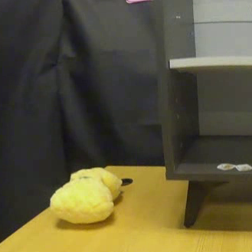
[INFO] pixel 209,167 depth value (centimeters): 40
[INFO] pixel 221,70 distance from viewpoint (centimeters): 38
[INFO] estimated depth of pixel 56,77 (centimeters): 87
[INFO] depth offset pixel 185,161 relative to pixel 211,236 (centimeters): 9
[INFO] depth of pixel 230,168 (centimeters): 38
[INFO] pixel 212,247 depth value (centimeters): 33
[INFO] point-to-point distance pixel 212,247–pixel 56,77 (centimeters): 80
